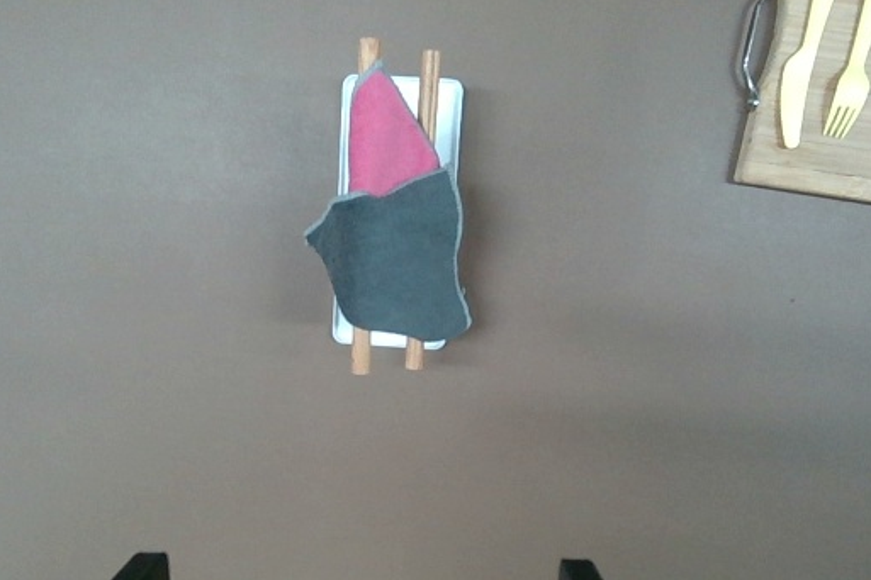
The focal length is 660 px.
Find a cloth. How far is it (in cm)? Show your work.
Pixel: (389, 248)
Edges: (377, 196), (415, 337)
Size in pixels = √((415 - 377)² + (337 - 196)²) = 146 px
True size ≈ 11.3 cm
Distance = focal length · true size / size in pixels = 660 · 11.3 / 146 = 51.1 cm
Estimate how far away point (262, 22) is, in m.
0.58
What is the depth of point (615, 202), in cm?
59.6
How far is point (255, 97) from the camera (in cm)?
59.3
